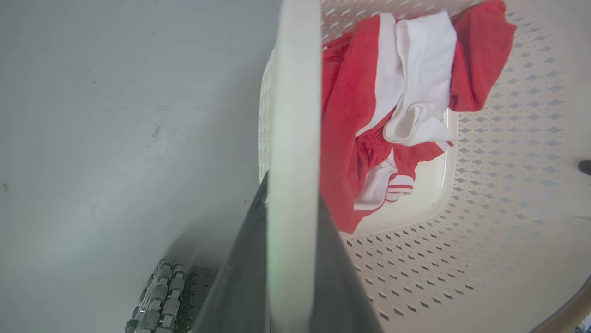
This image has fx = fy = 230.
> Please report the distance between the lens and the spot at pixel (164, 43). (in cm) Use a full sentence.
The spot at pixel (164, 43) appears at a camera distance of 20.8 cm.
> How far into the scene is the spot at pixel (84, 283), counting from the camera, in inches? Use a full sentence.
The spot at pixel (84, 283) is at a depth of 8.6 in.
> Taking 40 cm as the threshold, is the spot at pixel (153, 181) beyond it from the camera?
No.
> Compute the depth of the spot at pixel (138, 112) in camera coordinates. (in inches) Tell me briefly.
The depth of the spot at pixel (138, 112) is 8.1 in.
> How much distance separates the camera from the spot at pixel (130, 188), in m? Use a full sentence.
Seen from the camera, the spot at pixel (130, 188) lies at a depth of 0.212 m.
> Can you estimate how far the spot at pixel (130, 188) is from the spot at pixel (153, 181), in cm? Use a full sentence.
The segment joining the spot at pixel (153, 181) and the spot at pixel (130, 188) has a length of 2.1 cm.
